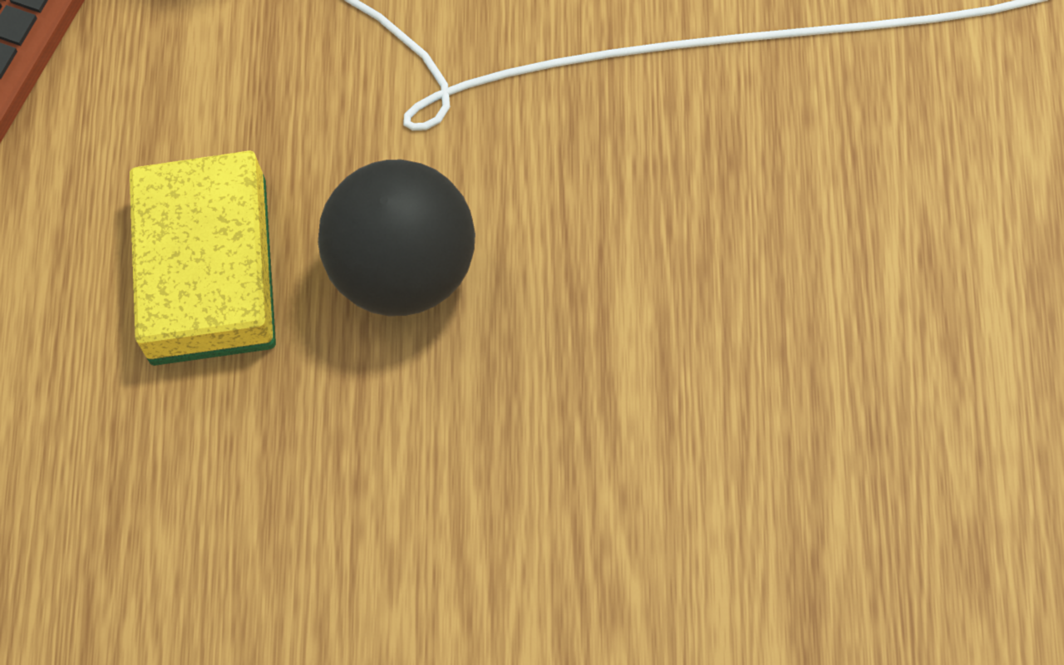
1. Estimate depth: the ball located at <396, 238>. Roughly is fine.
approximately 1020 mm
2. What's the range from the camera to the sponge located at <201, 258>? Roughly is fine.
approximately 1068 mm
3. What's the distance from my viewpoint to pixel <553, 173>? Roughly is fine.
approximately 1097 mm
4. distance camera pixel <779, 401>
Roughly is fine.
approximately 1039 mm
5. distance camera pixel <740, 101>
Roughly is fine.
approximately 1103 mm
6. Tell me how far it is between pixel <553, 173> and the sponge located at <201, 258>. Roughly is fine.
approximately 159 mm
